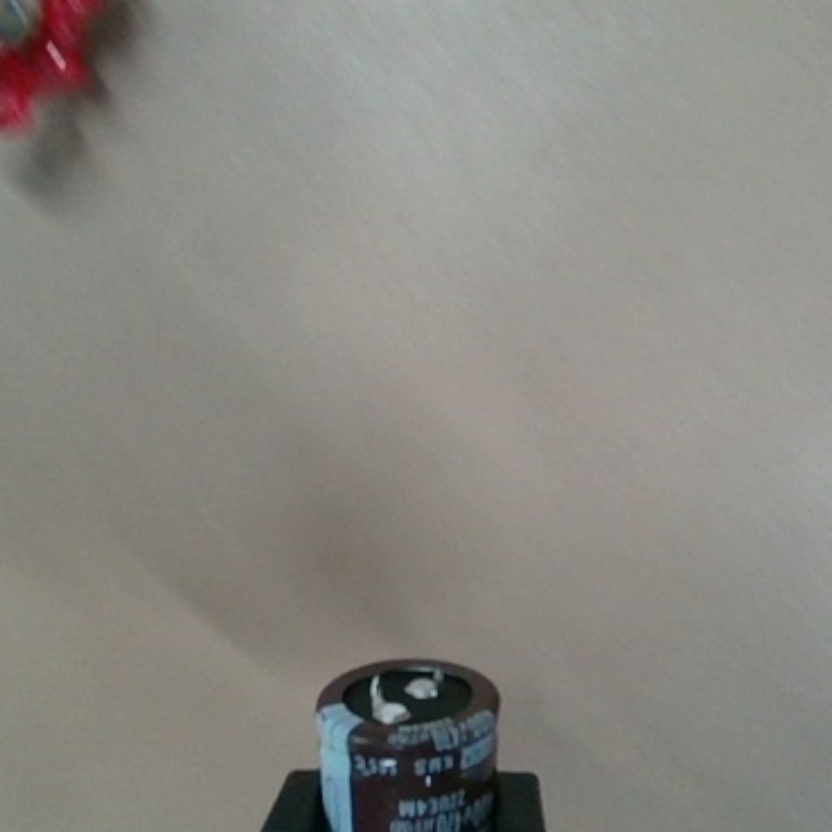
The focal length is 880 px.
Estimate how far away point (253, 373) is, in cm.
20.4
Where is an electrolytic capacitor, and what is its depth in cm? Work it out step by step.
Position in the image: (404, 727)
Endpoints: (330, 822), (494, 822)
Size in pixels = 494 - 330 = 164 px
Real size ≈ 2.6 cm
Distance from the camera = focal length × real size / size in pixels = 880 × 2.6 / 164 = 14.0 cm
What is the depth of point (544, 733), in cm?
22.0
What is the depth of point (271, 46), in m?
0.19
